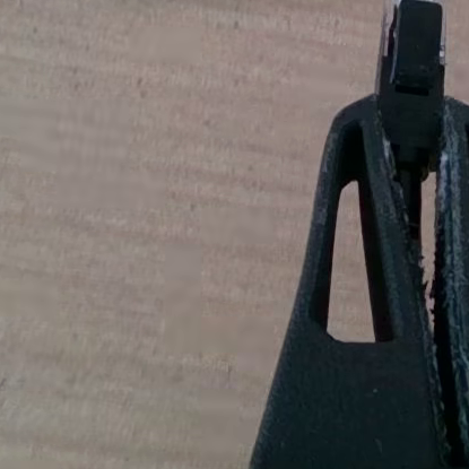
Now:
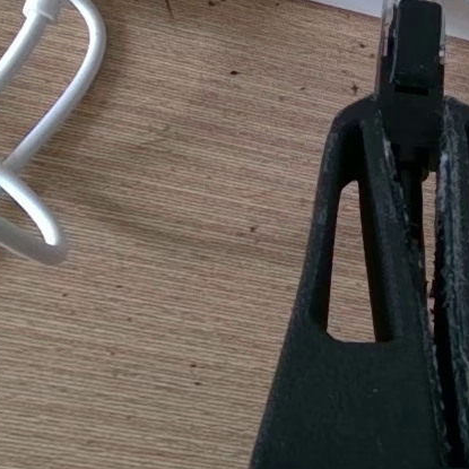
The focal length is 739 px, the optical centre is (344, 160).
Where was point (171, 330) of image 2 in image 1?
[121, 56]
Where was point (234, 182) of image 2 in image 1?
out of view
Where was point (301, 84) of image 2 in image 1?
out of view
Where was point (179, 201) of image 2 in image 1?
out of view
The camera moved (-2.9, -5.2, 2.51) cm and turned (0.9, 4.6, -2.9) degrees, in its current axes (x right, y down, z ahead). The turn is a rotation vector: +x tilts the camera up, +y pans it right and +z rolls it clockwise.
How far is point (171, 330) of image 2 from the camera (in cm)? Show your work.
Match in image 1: (121, 56)
Lens distortion: small
Without the rotation = (121, 56) rotated by (-0.9, -4.6, 2.9) degrees = (61, 52)
Shift in y = 52 − 330 = -278 px
Pixels from centre = 52 − 160 = -108 px
Depth = (focal length × move down − pixels from centre × move ahead) ÷ shift = (739 × (-5.2) − (-108) × 2.51) ÷ (-278) = (-3842.8 − (-271.08)) ÷ (-278) = -3571.72 ÷ (-278) = 12.8 cm
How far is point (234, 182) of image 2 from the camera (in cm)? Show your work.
Match in image 1: out of view, so can't triangulate
Depth by eye ≈ 14.0 cm
